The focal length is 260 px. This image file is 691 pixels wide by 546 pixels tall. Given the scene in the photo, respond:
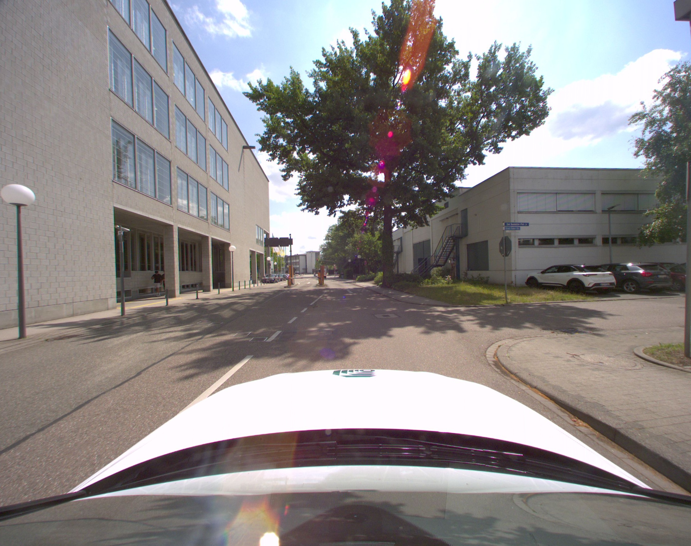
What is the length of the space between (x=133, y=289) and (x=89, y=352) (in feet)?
47.1

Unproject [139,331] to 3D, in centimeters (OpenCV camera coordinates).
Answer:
(-604, 169, 740)

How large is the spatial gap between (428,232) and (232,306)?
2450cm

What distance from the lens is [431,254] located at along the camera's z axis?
25783 mm

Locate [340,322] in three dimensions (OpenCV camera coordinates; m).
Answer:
(-0.29, 1.48, 7.61)

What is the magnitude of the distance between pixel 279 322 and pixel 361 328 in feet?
8.50

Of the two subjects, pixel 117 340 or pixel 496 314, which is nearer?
pixel 117 340

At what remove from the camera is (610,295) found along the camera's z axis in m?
12.0

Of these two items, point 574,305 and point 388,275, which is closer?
point 574,305

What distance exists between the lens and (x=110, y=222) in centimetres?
1192

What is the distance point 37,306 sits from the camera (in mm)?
8737

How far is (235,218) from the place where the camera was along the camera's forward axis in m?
29.7

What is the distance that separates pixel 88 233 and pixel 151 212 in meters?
4.45

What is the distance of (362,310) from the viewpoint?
31.5 feet

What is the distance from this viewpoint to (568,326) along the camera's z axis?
6580 millimetres

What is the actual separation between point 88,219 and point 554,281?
22426 millimetres

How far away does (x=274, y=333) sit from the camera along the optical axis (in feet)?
21.1

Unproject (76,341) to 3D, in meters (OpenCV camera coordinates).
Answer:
(-6.85, 1.73, 6.46)

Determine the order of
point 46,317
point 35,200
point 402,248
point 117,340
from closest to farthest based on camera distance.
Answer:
1. point 117,340
2. point 35,200
3. point 46,317
4. point 402,248

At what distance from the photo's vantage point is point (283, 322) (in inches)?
304

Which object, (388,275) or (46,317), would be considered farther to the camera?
(388,275)

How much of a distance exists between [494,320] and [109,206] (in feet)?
53.7

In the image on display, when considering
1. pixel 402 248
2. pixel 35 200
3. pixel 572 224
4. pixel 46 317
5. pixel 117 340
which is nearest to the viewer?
pixel 117 340
